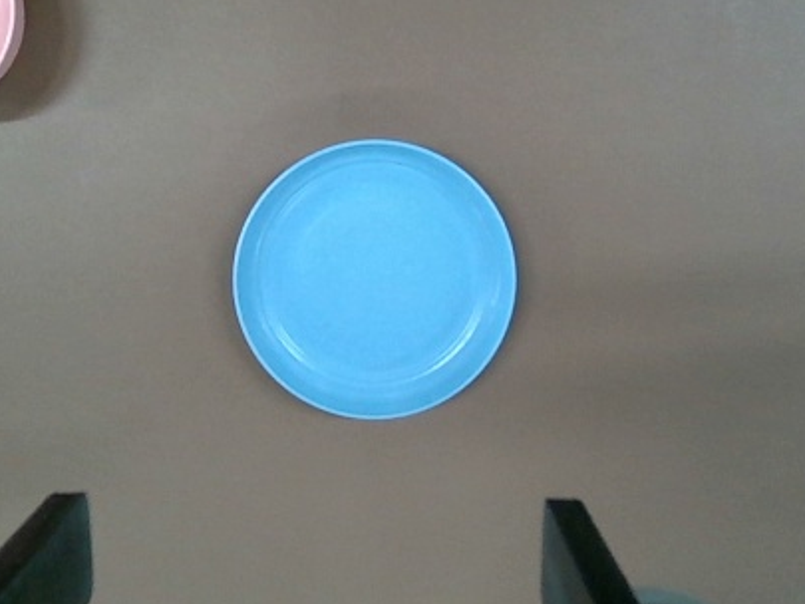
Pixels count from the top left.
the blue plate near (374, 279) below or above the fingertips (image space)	Above
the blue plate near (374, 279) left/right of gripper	Right
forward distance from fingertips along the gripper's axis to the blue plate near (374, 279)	39.4 centimeters
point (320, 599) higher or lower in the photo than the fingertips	Lower
